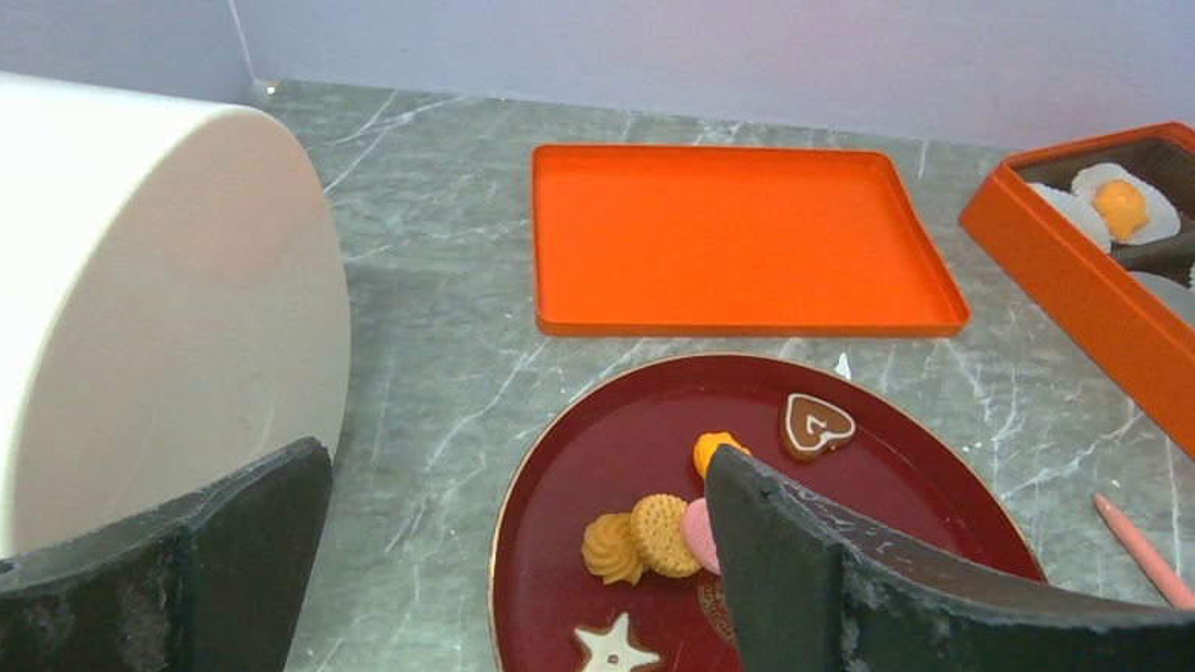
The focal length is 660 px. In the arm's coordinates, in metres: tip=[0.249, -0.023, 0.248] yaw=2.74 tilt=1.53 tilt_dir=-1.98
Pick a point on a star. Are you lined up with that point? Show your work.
Star: at (618, 663)
Going straight down, the gripper lands at: (503, 669)
Gap right in the image ≈ 0.058 m
Gap up in the image ≈ 0.006 m
Image right, in the arm's axes = (cos(yaw), sin(yaw)) = (cos(2.74), sin(2.74)) = (-0.920, 0.391)
Image up, in the arm's axes = (-sin(yaw), cos(yaw)) = (-0.391, -0.920)
Move = gap right × image right + gap up × image up = 0.058 × (-0.920, 0.391) + 0.006 × (-0.391, -0.920) = (-0.056, 0.017) m
Target = tip + move = (0.249, -0.023) + (-0.056, 0.017) = (0.193, -0.006) m
Length of the move = √((-0.056)² + 0.017²) = 0.059 m
Lined up (within 0.02 m)? 0.059 ≥ 0.02, so no
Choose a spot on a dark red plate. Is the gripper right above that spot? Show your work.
Dark red plate: at (609, 453)
Going straight down, the gripper lands at: (503, 669)
Gap right in the image ≈ 0.061 m
Gap up in the image ≈ 0.132 m
Image right, in the arm's axes = (cos(yaw), sin(yaw)) = (cos(2.74), sin(2.74)) = (-0.920, 0.391)
Image up, in the arm's axes = (-sin(yaw), cos(yaw)) = (-0.391, -0.920)
Move = gap right × image right + gap up × image up = 0.061 × (-0.920, 0.391) + 0.132 × (-0.391, -0.920) = (-0.108, -0.098) m
Target = tip + move = (0.249, -0.023) + (-0.108, -0.098) = (0.141, -0.121) m
Length of the move = √((-0.108)² + (-0.098)²) = 0.146 m
Lined up (within 0.02 m)? 0.146 ≥ 0.02, so no
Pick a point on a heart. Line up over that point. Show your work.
Heart: at (818, 422)
Going straight down, the gripper lands at: (503, 669)
Gap right in the image ≈ 0.195 m
Gap up in the image ≈ 0.152 m
Image right, in the arm's axes = (cos(yaw), sin(yaw)) = (cos(2.74), sin(2.74)) = (-0.920, 0.391)
Image up, in the arm's axes = (-sin(yaw), cos(yaw)) = (-0.391, -0.920)
Move = gap right × image right + gap up × image up = 0.195 × (-0.920, 0.391) + 0.152 × (-0.391, -0.920) = (-0.239, -0.064) m
Target = tip + move = (0.249, -0.023) + (-0.239, -0.064) = (0.010, -0.087) m
Length of the move = √((-0.239)² + (-0.064)²) = 0.247 m
Lined up before moving (within 0.02 m)? 0.247 ≥ 0.02, so no
